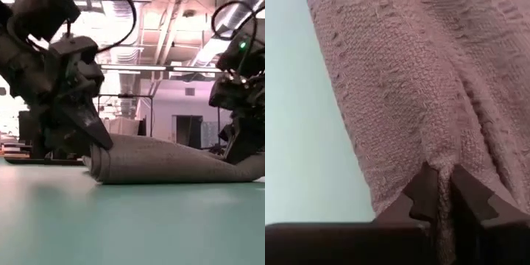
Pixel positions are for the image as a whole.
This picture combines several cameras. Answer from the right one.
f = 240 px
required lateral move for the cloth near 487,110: right
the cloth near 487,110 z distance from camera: 121 mm
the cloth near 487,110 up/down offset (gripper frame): up: 24 mm
